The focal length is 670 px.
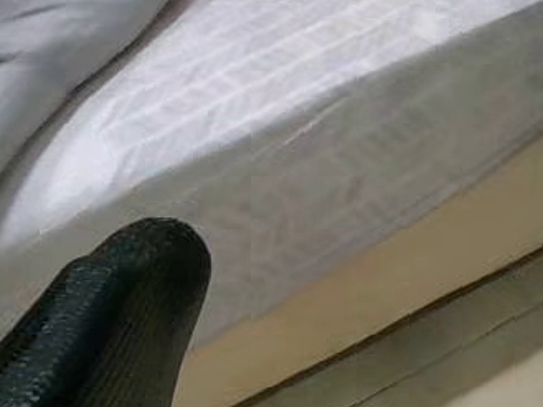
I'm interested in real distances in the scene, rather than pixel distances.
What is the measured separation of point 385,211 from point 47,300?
0.600m

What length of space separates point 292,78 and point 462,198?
23.3 cm

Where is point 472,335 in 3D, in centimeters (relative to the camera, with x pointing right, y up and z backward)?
(26.6, -17.5, -86.3)

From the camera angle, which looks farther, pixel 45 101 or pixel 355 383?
pixel 355 383

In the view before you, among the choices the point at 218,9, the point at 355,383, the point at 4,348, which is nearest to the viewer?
the point at 4,348

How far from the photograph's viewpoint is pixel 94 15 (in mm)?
670

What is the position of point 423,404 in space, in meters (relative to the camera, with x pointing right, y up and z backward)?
(0.189, -0.251, -0.821)

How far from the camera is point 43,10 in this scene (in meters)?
0.682

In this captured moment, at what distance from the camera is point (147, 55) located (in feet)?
2.238

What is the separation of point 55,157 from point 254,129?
17.0 centimetres

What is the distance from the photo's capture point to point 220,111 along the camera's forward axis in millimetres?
595

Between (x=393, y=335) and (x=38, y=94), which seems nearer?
(x=38, y=94)

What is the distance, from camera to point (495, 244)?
0.772m

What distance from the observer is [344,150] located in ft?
2.011

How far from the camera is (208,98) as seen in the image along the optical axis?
60.8 cm

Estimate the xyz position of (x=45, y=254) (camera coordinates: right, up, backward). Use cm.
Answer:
(-18.2, -4.1, -57.2)

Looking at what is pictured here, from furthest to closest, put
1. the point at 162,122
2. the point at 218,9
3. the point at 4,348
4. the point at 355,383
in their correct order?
1. the point at 355,383
2. the point at 218,9
3. the point at 162,122
4. the point at 4,348

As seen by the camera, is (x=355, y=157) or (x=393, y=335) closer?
(x=355, y=157)

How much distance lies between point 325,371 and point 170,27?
480 mm

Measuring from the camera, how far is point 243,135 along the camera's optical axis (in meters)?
0.581

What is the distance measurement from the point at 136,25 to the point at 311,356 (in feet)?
1.348

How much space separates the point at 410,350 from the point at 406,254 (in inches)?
8.37

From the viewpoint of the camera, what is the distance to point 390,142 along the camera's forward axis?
2.047 ft
